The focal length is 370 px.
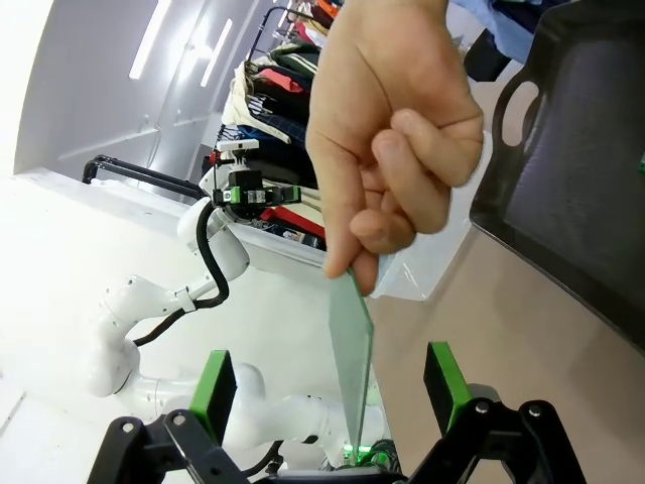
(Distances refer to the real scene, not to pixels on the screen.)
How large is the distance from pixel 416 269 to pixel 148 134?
3862 mm

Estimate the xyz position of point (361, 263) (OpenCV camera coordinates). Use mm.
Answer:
(22, 7, 206)

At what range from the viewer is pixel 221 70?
17.061ft

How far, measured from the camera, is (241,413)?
0.710m

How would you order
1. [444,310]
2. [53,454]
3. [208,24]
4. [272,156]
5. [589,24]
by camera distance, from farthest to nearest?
[208,24], [53,454], [272,156], [444,310], [589,24]

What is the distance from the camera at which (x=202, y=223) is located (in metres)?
0.629

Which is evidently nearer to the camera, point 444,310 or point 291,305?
point 444,310

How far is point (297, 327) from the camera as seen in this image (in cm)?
190.8

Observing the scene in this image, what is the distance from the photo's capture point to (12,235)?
1.631 meters

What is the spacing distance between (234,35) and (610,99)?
235.46 inches

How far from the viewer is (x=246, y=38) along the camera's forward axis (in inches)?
214.17

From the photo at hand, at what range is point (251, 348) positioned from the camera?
1.939 meters

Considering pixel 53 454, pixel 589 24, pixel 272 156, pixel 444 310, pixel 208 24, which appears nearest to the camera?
pixel 589 24

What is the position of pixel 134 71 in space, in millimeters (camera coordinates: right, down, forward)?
(-1607, -1535, 2547)

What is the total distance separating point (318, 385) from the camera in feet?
6.723

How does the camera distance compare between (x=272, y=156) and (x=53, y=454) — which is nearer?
(x=272, y=156)

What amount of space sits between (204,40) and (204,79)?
778mm

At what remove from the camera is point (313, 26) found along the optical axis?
3.434 m

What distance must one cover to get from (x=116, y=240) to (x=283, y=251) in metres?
0.939

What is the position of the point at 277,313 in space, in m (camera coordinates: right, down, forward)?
(-0.237, 0.322, 1.874)

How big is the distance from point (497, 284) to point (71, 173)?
109.41 inches

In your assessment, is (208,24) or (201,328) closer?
(201,328)

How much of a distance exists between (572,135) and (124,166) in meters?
2.171
